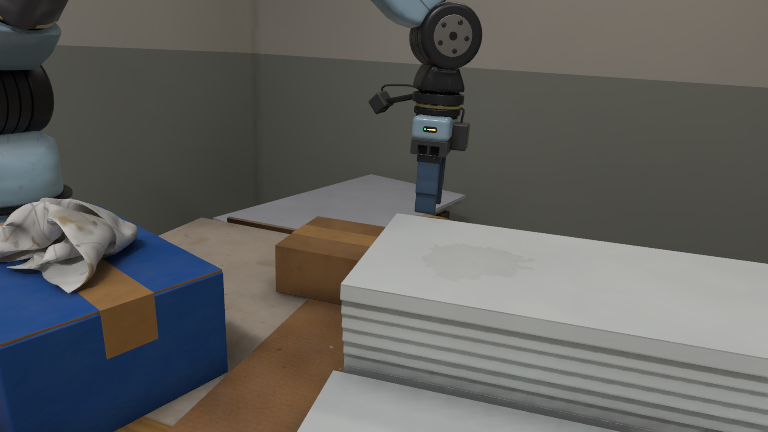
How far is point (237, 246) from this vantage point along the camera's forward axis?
911 mm

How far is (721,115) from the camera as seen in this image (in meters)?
2.193

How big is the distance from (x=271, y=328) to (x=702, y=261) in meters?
0.523

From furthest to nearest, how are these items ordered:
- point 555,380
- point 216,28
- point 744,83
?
point 216,28 > point 744,83 > point 555,380

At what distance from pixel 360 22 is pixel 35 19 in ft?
7.058

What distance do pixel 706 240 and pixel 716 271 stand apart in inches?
87.11

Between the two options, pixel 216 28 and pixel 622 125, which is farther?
pixel 216 28

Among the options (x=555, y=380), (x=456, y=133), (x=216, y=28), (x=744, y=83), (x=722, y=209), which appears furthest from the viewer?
(x=216, y=28)

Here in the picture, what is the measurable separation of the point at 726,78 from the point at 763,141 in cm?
32.9

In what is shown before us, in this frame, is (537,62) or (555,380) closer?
(555,380)

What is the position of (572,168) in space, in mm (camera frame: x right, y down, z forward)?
(955, -241, 2465)

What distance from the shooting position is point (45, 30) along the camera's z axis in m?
0.669

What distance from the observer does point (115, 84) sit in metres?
1.996

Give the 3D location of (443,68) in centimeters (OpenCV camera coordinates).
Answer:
(7.6, -18.7, 61.8)

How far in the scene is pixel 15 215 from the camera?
0.503 metres

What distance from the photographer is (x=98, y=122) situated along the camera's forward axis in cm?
194.9

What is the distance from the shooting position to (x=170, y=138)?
7.657 feet

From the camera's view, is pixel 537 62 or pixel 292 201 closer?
pixel 292 201

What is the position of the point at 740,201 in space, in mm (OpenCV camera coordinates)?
(1658, -67, 2262)

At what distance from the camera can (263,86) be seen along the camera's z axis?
2.910m

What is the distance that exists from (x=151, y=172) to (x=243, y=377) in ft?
6.486

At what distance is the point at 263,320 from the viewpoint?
67.0 cm

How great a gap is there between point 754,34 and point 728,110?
0.321m
